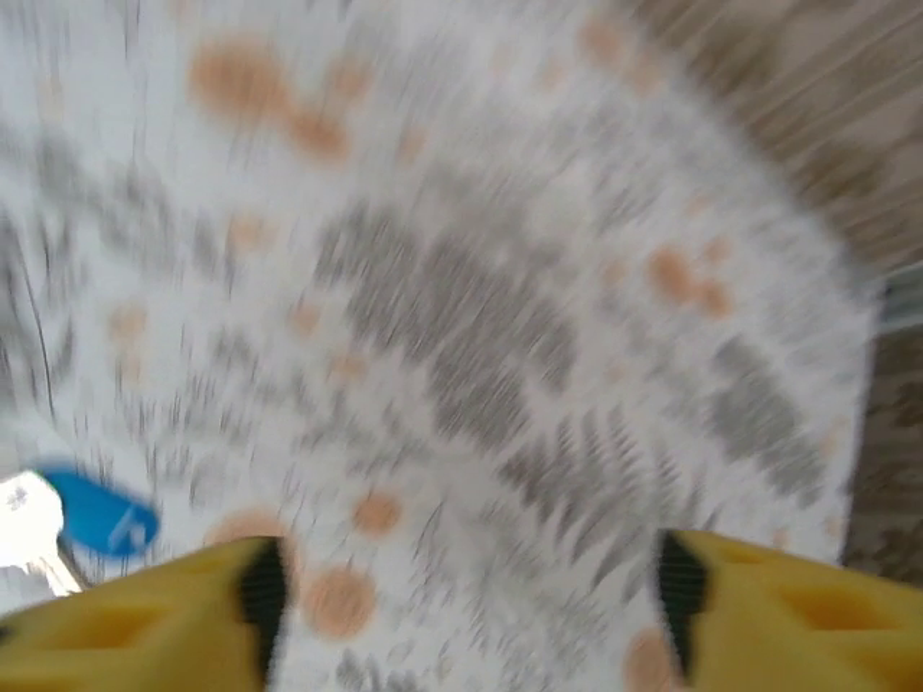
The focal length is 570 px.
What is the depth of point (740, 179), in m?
0.449
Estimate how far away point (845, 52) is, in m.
0.418
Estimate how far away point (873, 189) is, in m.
0.488
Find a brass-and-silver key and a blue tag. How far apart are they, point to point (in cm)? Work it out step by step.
Brass-and-silver key: pixel (31, 503), depth ≈ 19.5 cm
Blue tag: pixel (107, 522), depth ≈ 20.3 cm
Difference across the image ≈ 2.3 cm
Depth difference = 20.3 − 19.5 = 0.8 cm
Straight-line distance = √(difference across the image² + depth difference²) = √(2.3² + 0.8²) = 2.4 cm
